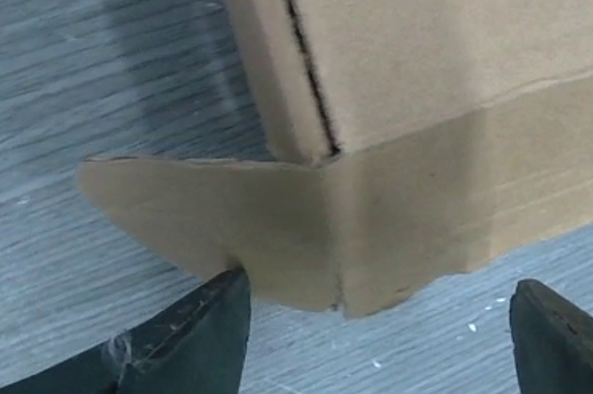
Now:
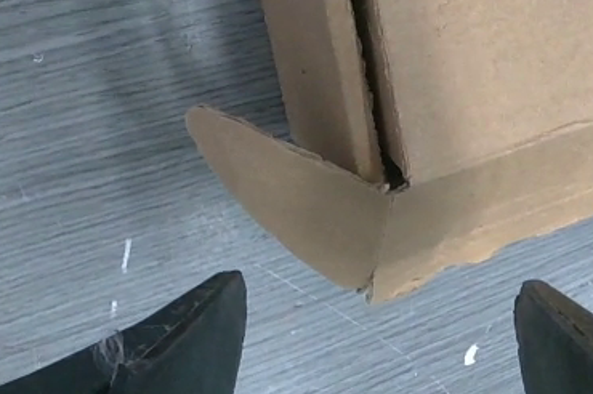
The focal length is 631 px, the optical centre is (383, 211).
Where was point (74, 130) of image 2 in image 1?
[66, 263]
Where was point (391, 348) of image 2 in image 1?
out of view
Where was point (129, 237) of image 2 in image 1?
hidden
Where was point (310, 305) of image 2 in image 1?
out of view
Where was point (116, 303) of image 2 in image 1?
out of view
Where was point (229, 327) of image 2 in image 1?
on the gripper
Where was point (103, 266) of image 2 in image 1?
out of view
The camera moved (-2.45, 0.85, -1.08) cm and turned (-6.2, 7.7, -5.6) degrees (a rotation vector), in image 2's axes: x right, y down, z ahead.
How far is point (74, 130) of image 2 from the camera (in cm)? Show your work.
Same point in image 1: (66, 263)
Lens distortion: small
Without the rotation = (66, 263) rotated by (6.2, -7.7, 5.6) degrees = (-49, 158)
Shift in x = -49 − 74 = -123 px
Pixels from centre = -49 − 383 = -432 px
Depth = (focal length × move right − pixels from centre × move ahead) ÷ shift = (631 × (-2.45) − (-432) × (-1.08)) ÷ (-123) = (-1545.95 − 466.56) ÷ (-123) = -2012.51 ÷ (-123) = 16.4 cm
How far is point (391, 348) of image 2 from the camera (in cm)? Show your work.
Same point in image 1: out of view, so can't triangulate
Depth ≈ 23.3 cm
